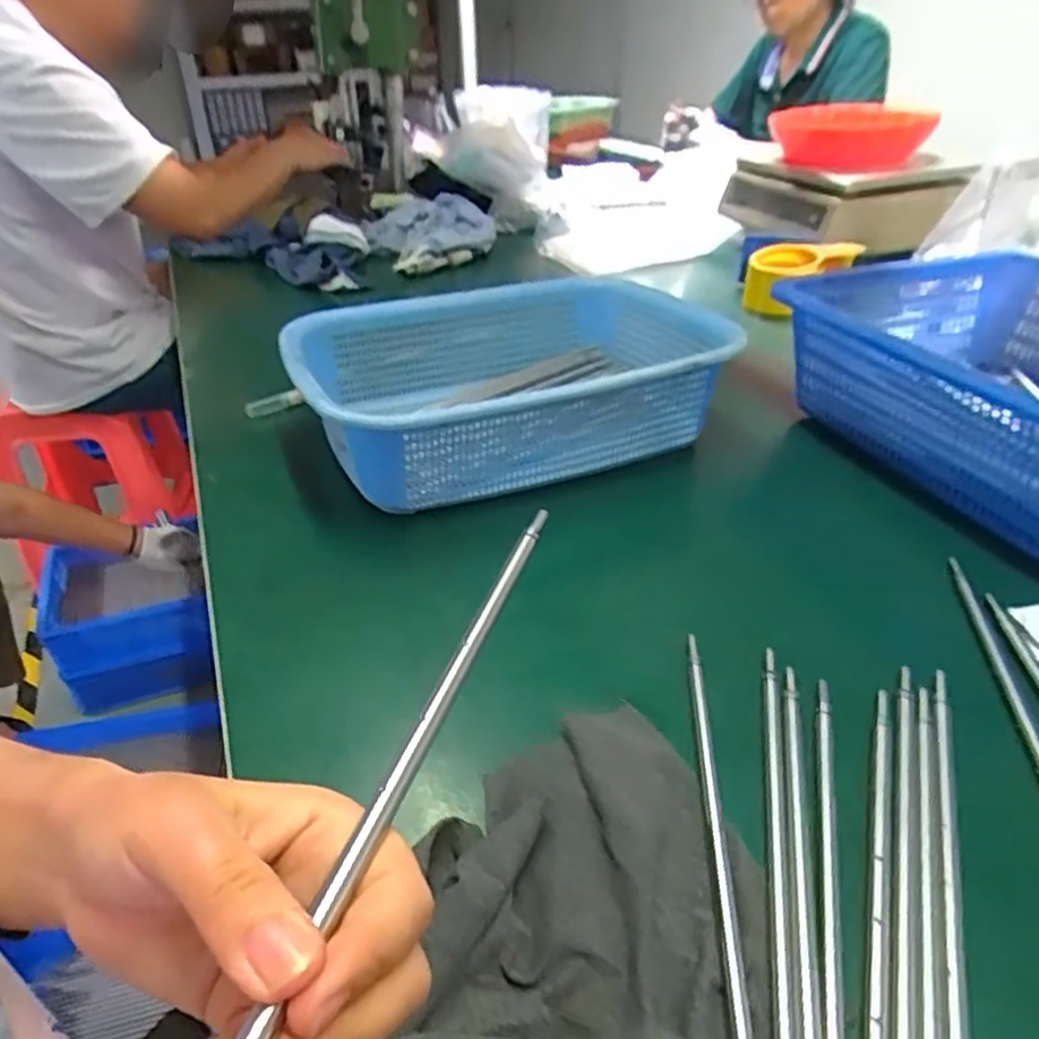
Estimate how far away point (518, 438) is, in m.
0.565
